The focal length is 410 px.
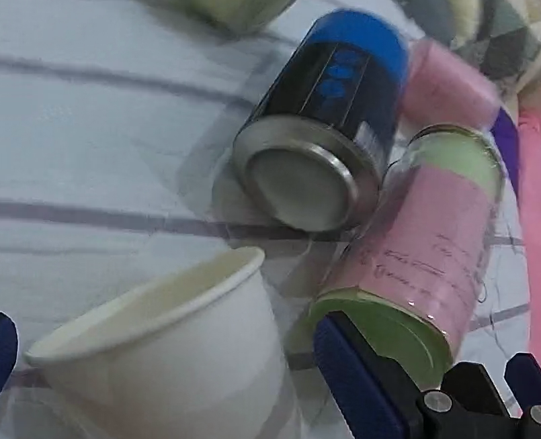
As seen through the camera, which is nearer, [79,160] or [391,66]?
[79,160]

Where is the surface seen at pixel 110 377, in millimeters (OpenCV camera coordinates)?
(-34, 36, 84)

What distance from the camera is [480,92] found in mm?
257

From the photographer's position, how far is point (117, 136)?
6.31 inches

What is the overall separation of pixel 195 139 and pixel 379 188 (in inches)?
3.28

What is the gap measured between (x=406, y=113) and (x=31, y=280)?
0.258 m

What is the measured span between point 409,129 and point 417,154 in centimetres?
8.2

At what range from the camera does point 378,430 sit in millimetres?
83

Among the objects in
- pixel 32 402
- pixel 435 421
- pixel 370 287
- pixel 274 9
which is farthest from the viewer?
pixel 274 9

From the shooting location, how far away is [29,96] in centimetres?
14.3

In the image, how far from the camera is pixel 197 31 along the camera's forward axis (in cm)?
20.8

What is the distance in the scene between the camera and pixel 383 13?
0.346m

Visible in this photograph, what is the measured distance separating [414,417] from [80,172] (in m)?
0.139

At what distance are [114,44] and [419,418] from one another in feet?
0.627

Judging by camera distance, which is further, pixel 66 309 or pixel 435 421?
pixel 66 309

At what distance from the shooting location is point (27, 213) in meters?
0.129

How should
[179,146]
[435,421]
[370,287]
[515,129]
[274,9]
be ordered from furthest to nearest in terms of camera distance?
1. [515,129]
2. [274,9]
3. [179,146]
4. [370,287]
5. [435,421]

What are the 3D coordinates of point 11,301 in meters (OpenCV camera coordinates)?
(-0.084, 0.029, 0.116)

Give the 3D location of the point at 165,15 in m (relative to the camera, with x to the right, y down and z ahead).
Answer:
(-0.052, -0.111, 0.200)

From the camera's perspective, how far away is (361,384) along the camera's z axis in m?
0.094

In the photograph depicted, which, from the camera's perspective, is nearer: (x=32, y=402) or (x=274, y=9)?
(x=32, y=402)

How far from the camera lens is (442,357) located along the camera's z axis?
0.461 feet

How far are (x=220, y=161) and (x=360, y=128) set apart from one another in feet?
0.217
